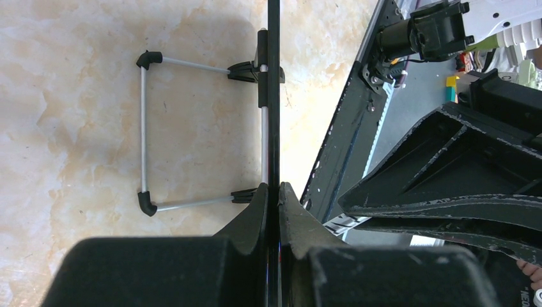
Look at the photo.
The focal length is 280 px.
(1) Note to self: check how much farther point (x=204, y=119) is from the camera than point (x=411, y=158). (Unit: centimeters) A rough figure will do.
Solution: About 15 centimeters
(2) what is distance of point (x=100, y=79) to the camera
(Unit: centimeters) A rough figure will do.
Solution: About 24 centimeters
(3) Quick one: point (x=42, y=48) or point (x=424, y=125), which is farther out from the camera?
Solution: Point (x=42, y=48)
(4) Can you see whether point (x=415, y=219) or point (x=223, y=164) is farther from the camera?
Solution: Point (x=223, y=164)
